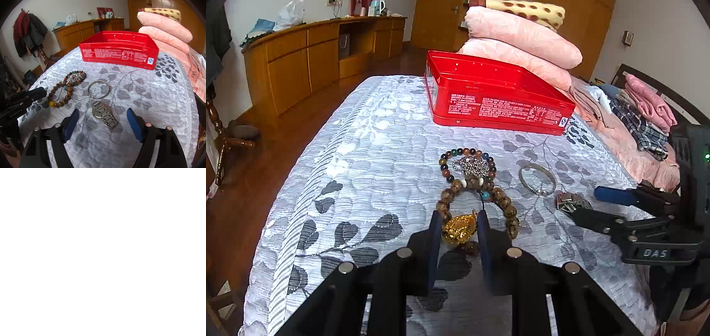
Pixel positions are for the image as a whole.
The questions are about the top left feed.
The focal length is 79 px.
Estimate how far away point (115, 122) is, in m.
0.120
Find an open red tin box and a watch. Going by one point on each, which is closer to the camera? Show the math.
Open red tin box: at (119, 54), depth ≈ 20.1 cm
Watch: at (104, 115), depth ≈ 11.8 cm
Comparison: 11.8 < 20.1
Closer to the camera: watch
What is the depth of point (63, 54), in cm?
162.6
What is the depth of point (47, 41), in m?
1.196
